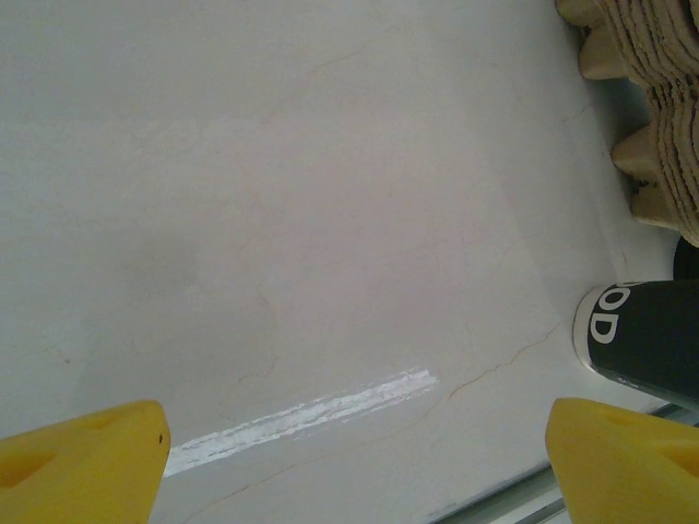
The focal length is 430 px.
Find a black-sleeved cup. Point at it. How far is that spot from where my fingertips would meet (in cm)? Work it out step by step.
Where the fingertips would meet: pixel (357, 421), depth ≈ 9.4 cm
Black-sleeved cup: pixel (639, 337), depth ≈ 23.5 cm
Forward = object depth - fingertip depth = 23.5 - 9.4 = 14.1 cm
Right of the fingertips ≈ 15.9 cm
Down from the fingertips ≈ 0.7 cm
Total distance = sqrt(forward^2 + right^2 + down^2) = sqrt(14.1^2 + 15.9^2 + 0.7^2) = 21.3 cm
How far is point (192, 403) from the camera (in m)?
0.188
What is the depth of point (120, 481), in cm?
7.7
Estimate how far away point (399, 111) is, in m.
0.232
